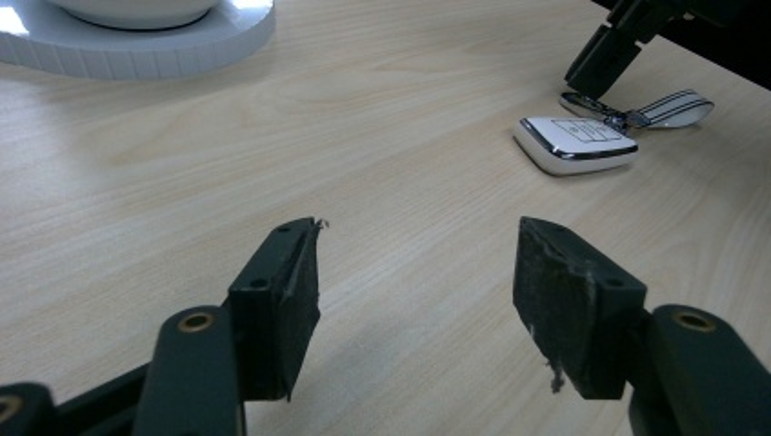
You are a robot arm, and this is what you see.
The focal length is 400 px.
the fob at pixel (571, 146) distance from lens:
0.214 meters.
